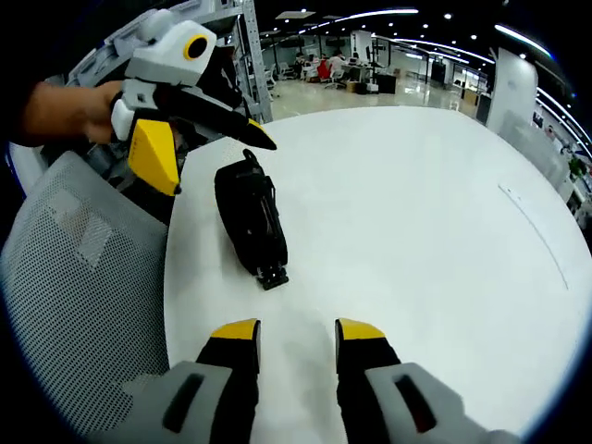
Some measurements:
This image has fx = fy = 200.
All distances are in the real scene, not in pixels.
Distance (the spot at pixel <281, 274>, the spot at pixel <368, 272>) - 79 millimeters.
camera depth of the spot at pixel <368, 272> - 169 millimeters.
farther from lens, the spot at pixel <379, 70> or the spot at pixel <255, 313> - The spot at pixel <379, 70>.
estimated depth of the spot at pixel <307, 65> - 3939 millimeters.
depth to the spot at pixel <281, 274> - 167 millimeters.
